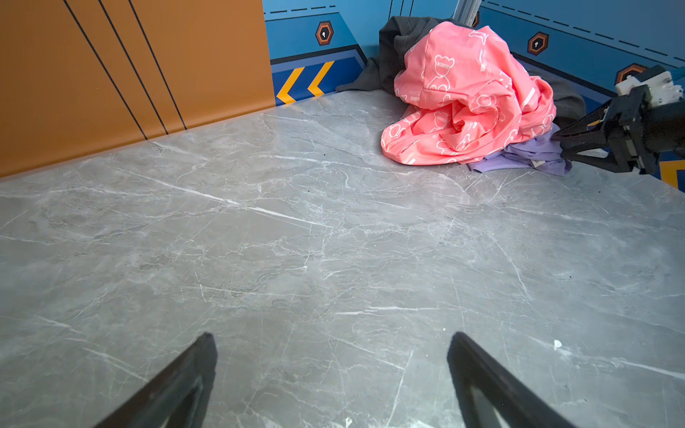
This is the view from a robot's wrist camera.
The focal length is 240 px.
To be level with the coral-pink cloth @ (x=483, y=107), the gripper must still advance 31.9 cm.
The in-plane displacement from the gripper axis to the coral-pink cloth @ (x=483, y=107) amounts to 22.6 cm to the right and 5.5 cm up.
